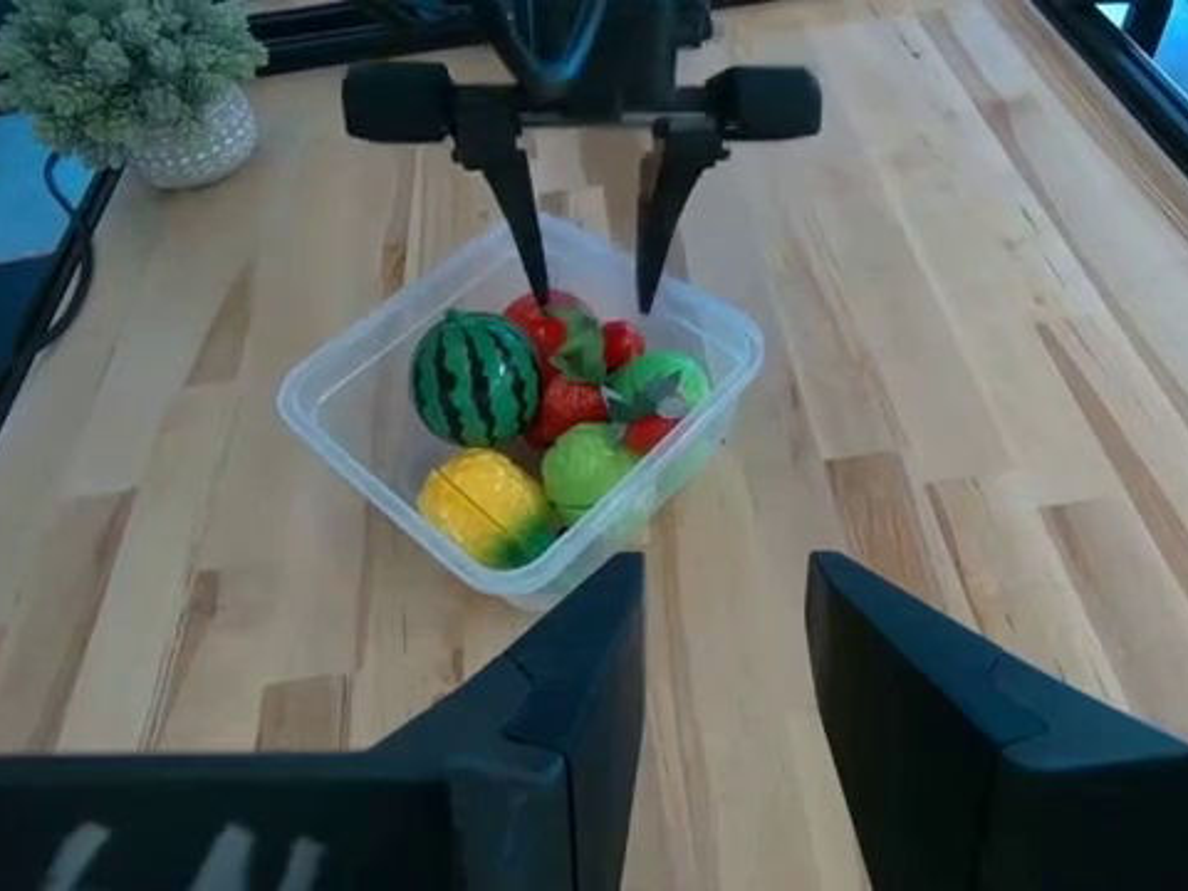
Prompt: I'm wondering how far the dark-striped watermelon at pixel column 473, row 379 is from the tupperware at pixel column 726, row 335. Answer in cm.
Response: 11.7

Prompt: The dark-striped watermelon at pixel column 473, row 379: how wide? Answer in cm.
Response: 5.7

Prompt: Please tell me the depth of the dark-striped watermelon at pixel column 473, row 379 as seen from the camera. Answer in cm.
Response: 36.8

